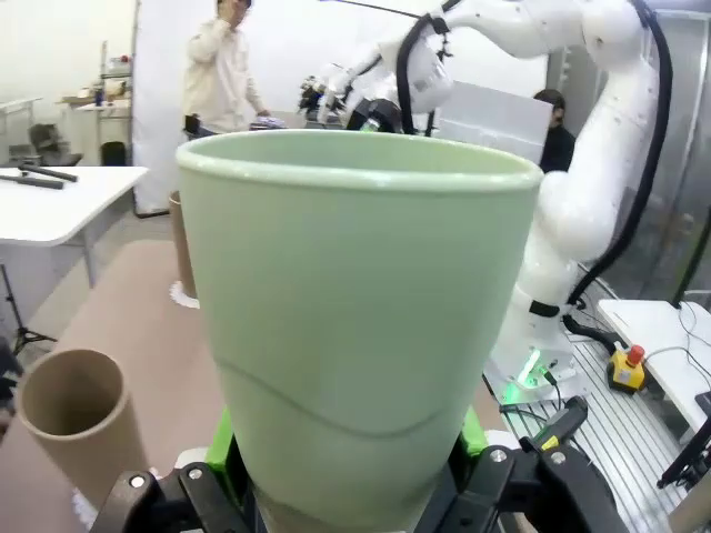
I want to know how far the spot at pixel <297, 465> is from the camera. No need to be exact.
It's 83 millimeters away.
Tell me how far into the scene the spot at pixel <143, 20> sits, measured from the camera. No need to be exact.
Depth: 2224 millimeters.
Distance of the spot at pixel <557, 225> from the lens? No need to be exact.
The spot at pixel <557, 225> sits about 569 millimeters away.
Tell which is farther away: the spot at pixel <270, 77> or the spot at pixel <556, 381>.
The spot at pixel <270, 77>, by depth.
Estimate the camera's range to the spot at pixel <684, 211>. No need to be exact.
Approximately 2046 millimeters.
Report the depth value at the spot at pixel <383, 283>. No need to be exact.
Roughly 57 millimeters from the viewpoint.
